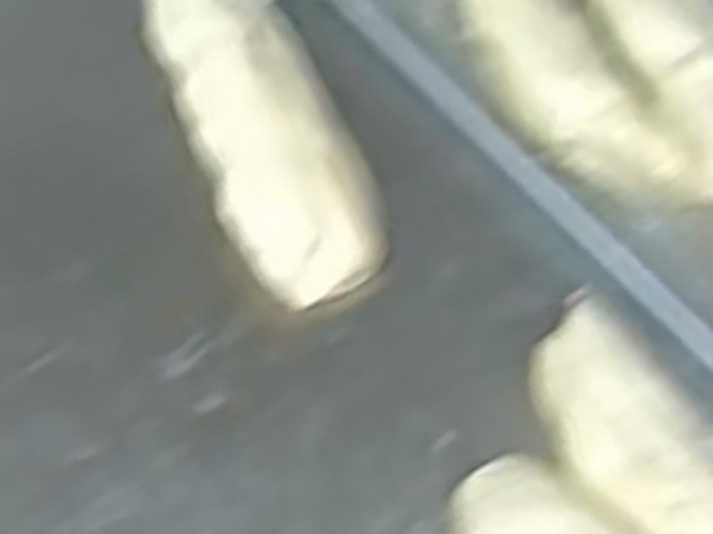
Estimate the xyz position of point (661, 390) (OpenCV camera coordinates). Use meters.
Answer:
(0.107, 0.043, 0.554)

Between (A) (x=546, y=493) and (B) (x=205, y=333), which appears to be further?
(B) (x=205, y=333)

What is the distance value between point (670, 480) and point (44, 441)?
224mm

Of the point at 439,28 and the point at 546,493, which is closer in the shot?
the point at 546,493

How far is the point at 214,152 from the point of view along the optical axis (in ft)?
2.037

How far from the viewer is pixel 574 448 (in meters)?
0.556

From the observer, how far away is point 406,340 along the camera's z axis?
601 millimetres

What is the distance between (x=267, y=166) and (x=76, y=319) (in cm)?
9.4

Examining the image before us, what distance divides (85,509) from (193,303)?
8.9 centimetres

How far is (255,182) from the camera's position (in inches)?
24.00

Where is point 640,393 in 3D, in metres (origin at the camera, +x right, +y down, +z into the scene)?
(0.099, 0.044, 0.553)

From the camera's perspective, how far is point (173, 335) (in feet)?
1.972

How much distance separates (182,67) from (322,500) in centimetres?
18.7

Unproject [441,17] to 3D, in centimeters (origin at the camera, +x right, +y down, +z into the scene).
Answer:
(3.5, -10.1, 65.1)

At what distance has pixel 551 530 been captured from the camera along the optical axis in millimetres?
532

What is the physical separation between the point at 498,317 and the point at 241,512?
0.122 meters

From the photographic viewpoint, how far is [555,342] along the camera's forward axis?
57.4 centimetres

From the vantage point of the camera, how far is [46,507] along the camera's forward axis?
570mm

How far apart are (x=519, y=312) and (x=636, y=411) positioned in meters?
0.071

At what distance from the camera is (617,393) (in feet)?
1.820
